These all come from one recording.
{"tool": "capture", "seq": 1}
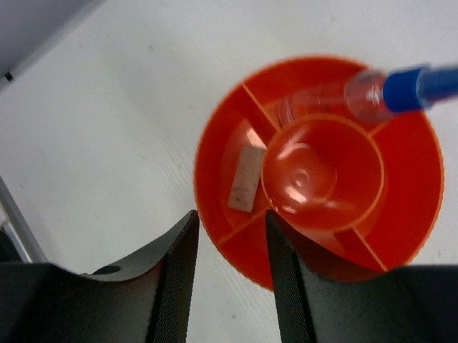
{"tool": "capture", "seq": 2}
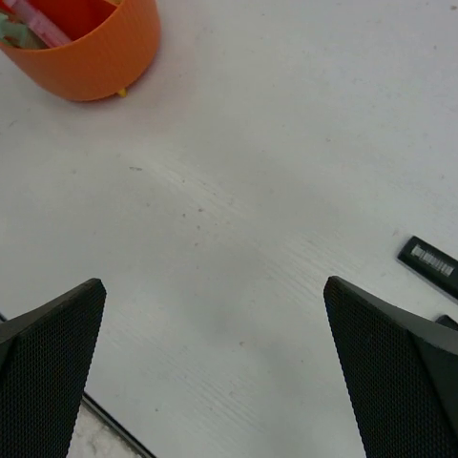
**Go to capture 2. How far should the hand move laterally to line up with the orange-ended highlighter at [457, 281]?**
0.189 m right

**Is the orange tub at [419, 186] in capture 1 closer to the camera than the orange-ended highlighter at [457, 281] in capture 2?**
Yes

